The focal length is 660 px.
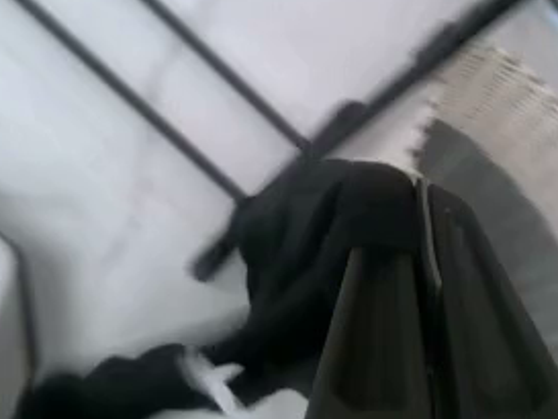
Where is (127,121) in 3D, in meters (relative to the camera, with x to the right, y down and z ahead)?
(-0.224, -0.132, 1.038)

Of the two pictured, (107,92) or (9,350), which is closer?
(9,350)

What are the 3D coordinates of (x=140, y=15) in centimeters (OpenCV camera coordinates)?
(-21.5, -30.6, 108.4)

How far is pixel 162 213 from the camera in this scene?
3.361 feet

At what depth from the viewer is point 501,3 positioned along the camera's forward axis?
1.859ft

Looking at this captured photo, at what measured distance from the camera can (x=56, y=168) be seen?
38.92 inches

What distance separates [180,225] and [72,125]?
212 mm

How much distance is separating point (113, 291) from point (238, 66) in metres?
0.42

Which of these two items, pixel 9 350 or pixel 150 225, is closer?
pixel 9 350

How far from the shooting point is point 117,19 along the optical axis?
3.508ft

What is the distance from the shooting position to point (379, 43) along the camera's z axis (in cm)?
123.2

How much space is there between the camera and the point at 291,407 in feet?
3.34

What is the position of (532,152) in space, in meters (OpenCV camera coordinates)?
(0.321, -0.072, 0.807)

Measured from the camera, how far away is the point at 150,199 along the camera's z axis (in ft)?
3.36

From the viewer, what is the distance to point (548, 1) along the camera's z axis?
1.39m

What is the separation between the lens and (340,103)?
46.05 inches

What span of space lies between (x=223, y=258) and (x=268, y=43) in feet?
1.28

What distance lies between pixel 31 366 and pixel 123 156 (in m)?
0.40

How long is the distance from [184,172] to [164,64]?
17.9cm

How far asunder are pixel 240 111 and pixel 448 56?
515mm
